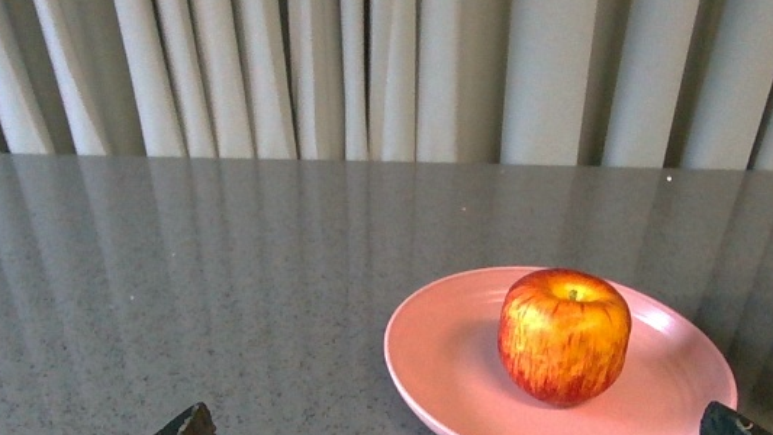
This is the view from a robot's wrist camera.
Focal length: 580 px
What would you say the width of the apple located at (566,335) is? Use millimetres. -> 65 mm.
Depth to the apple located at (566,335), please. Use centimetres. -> 29 cm.
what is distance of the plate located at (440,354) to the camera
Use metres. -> 0.36 m.
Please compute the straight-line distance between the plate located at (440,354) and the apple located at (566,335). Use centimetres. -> 9 cm.
